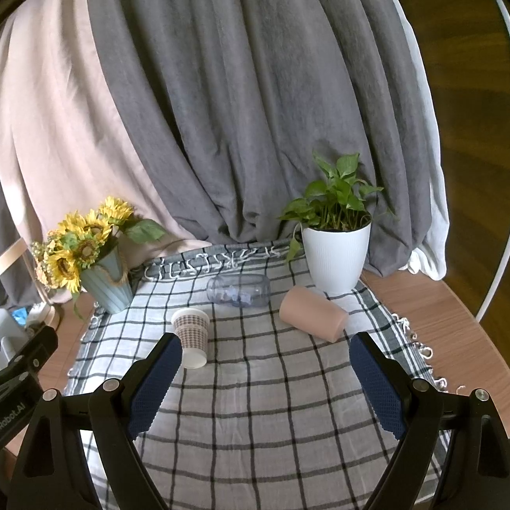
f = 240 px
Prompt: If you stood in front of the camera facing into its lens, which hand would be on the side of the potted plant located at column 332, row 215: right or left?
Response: left

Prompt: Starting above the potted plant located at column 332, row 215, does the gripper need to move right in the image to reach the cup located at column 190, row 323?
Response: no

